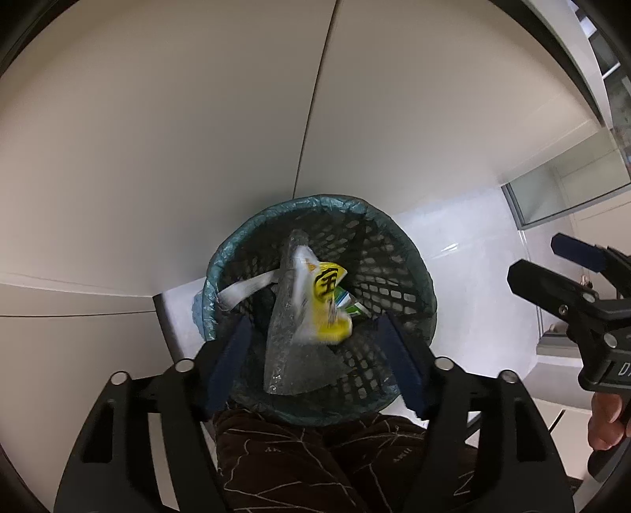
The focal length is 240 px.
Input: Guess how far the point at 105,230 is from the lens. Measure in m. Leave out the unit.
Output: 0.179
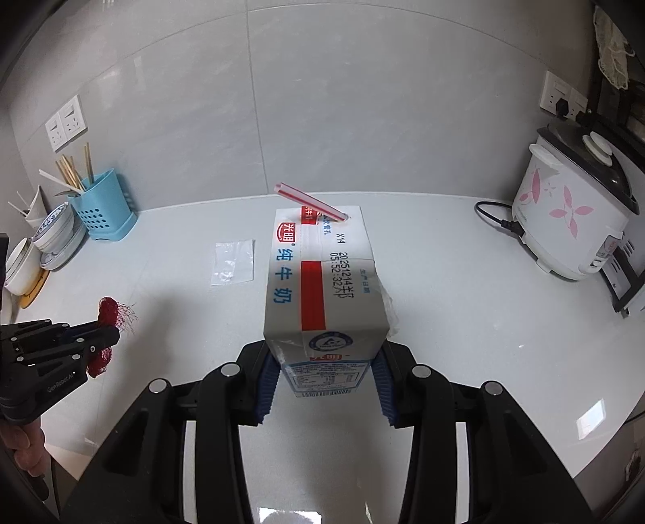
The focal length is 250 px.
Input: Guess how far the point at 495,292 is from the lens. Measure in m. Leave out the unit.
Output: 0.292
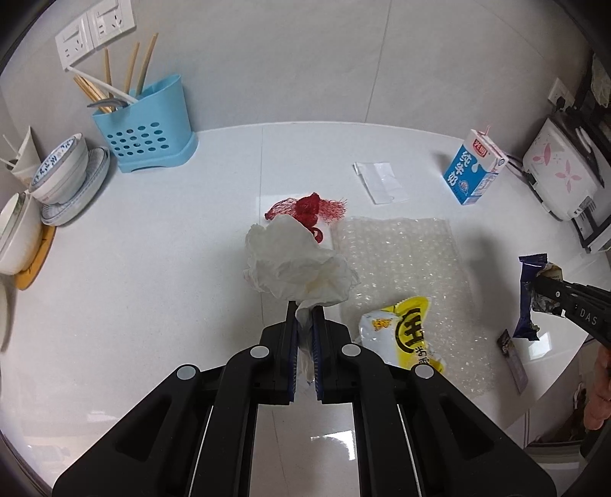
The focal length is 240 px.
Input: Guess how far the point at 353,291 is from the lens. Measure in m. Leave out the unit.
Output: 0.234
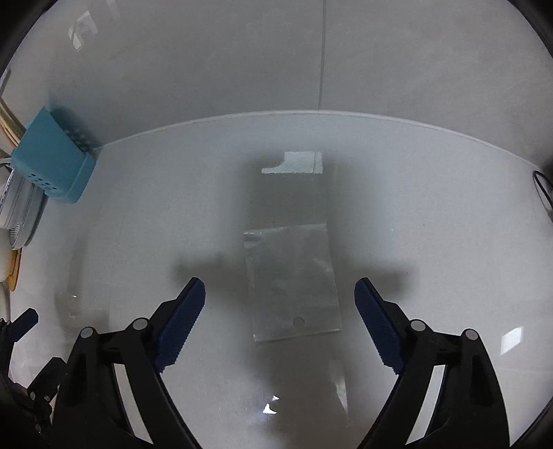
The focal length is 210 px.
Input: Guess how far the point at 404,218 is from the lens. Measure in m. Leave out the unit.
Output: 0.151
